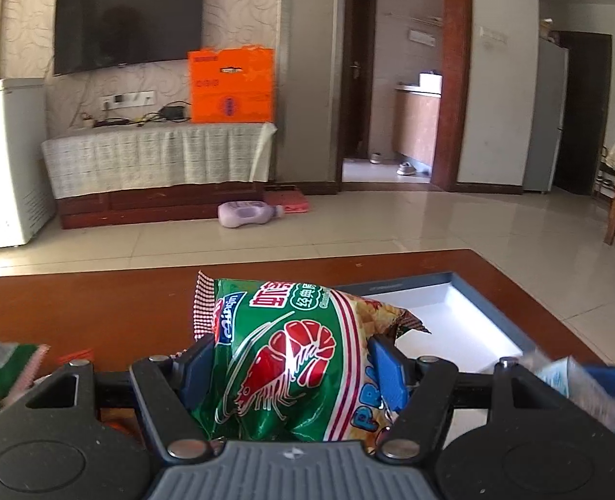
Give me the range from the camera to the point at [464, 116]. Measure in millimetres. approx. 2565 millimetres
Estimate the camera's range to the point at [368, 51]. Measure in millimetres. approx. 3390 millimetres
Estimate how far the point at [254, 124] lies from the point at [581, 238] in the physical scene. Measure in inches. approx. 93.7 inches
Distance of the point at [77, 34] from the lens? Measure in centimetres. approx. 160.0 centimetres
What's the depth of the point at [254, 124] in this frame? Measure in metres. approx. 1.769 metres
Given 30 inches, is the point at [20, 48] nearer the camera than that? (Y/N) N
